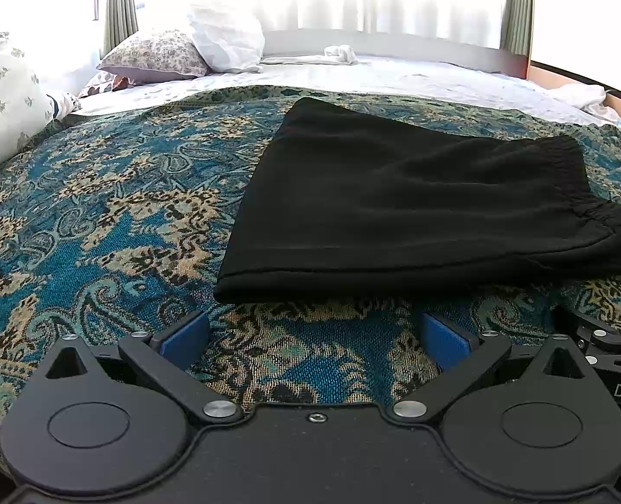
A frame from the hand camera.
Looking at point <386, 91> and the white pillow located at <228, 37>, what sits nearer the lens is point <386, 91>.
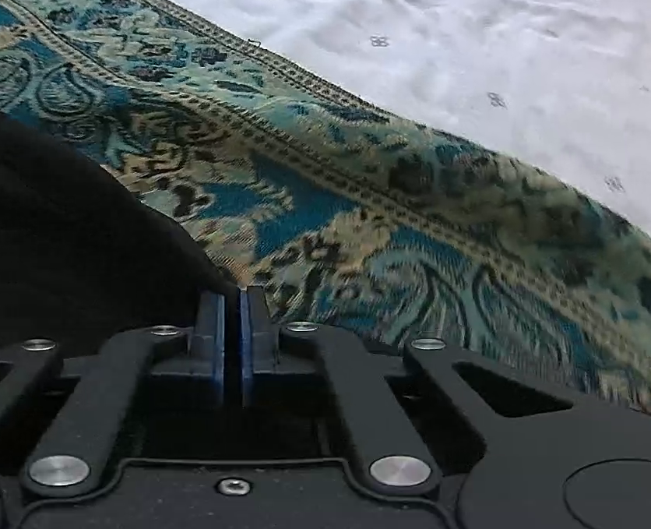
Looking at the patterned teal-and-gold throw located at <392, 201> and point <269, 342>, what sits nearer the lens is point <269, 342>.
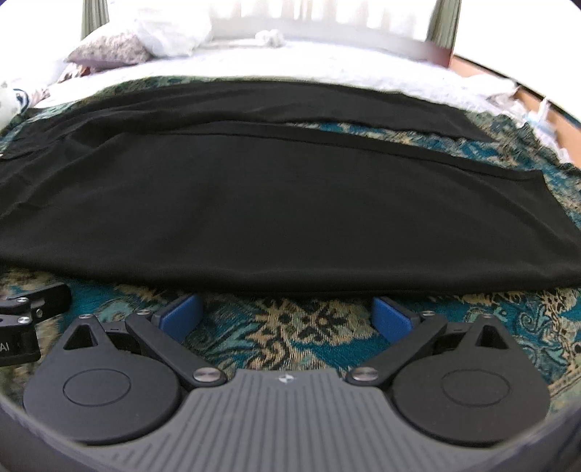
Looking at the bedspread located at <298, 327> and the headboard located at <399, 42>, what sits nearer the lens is the bedspread.
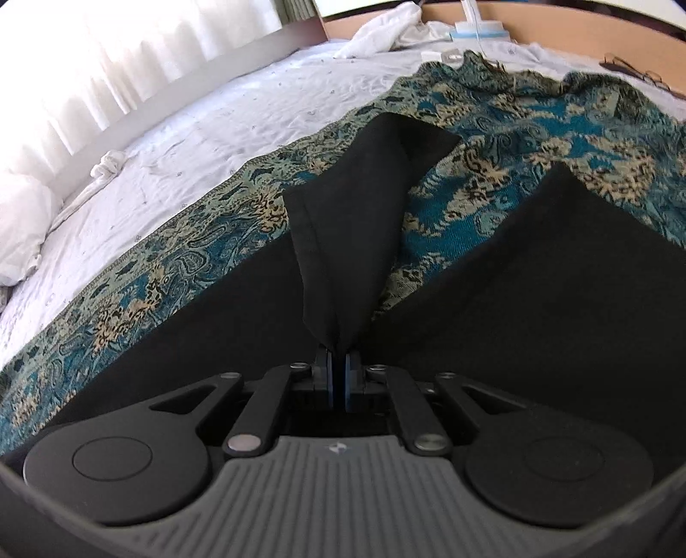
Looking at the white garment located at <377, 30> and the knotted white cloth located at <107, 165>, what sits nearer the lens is the white garment.
